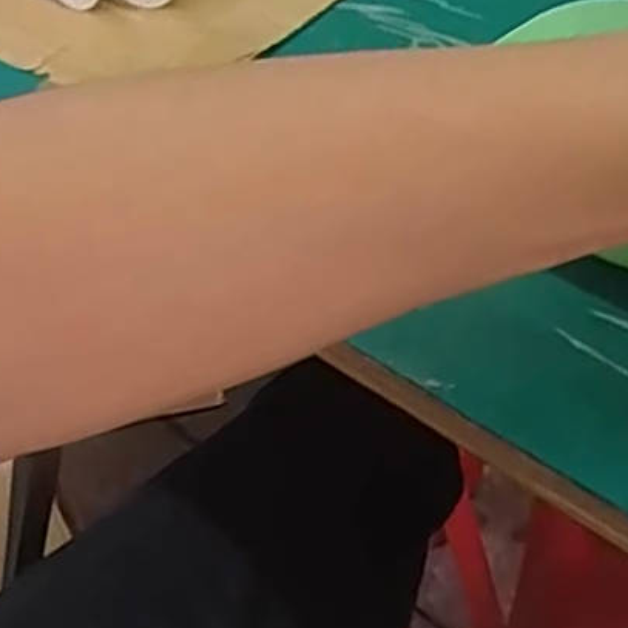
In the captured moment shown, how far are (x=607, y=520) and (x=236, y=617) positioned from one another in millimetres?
244

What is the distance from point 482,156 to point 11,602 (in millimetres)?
388

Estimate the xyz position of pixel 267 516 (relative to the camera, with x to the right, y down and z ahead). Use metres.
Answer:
(-0.032, 0.140, 0.644)

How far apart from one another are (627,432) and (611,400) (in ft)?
0.041

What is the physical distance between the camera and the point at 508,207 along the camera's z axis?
0.198m

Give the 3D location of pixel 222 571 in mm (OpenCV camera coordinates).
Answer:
(-45, 128, 464)

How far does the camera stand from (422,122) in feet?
0.614

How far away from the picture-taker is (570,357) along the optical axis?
303mm

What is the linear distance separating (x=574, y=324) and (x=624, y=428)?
44 mm

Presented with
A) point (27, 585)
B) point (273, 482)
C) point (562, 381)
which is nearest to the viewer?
point (562, 381)

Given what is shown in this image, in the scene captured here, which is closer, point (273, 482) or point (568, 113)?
point (568, 113)

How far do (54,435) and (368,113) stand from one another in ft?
0.359

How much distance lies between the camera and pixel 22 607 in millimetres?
473

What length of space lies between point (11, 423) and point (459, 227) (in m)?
0.114

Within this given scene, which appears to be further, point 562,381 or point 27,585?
point 27,585

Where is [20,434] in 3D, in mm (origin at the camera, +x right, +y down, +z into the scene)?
(-70, 29, 225)

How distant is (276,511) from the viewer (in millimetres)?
644

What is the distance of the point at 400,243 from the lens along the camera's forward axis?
202mm

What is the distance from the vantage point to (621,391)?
0.289 m

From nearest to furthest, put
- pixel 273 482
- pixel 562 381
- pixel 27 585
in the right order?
pixel 562 381
pixel 27 585
pixel 273 482

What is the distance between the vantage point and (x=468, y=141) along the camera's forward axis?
18.7cm

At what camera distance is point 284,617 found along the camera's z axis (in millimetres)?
509
